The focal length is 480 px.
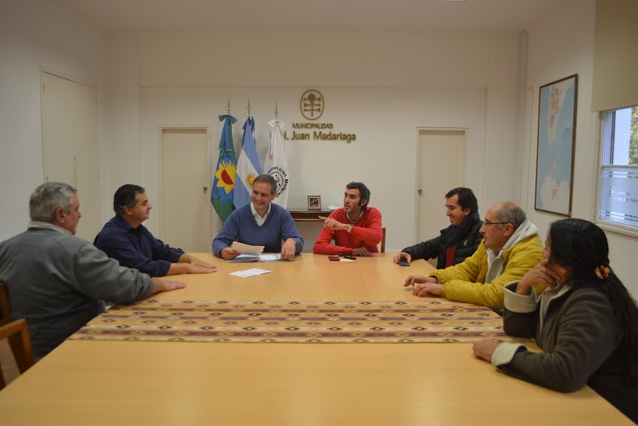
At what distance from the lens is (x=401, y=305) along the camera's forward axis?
236 centimetres

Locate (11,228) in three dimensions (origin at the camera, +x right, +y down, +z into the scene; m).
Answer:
(-2.85, 0.14, 4.49)

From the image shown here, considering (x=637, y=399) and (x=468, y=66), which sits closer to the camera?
(x=637, y=399)

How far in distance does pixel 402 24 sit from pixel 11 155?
468 cm

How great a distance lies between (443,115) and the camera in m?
6.71

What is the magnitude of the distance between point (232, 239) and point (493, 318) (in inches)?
84.8

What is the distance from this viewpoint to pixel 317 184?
22.2 feet

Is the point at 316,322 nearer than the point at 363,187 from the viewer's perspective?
Yes

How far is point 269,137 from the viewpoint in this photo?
6648mm

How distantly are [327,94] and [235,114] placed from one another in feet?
4.22

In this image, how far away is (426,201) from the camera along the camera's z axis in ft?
22.8

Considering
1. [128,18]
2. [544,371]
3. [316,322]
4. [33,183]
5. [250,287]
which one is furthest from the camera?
[128,18]

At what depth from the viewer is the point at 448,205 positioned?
336 cm

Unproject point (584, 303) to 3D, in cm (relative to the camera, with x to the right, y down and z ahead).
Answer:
(83, 28, 152)

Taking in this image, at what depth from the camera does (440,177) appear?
22.7ft

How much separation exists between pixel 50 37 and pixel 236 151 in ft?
8.18

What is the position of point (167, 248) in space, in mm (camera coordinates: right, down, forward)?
(-1041, 246, 3318)

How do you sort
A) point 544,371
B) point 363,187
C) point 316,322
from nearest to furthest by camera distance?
point 544,371, point 316,322, point 363,187

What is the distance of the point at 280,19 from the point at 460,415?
5.64 meters

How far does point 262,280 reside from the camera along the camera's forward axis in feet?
9.37

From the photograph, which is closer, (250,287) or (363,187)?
(250,287)

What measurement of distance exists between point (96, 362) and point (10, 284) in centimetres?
70

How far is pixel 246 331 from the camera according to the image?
1.99 meters
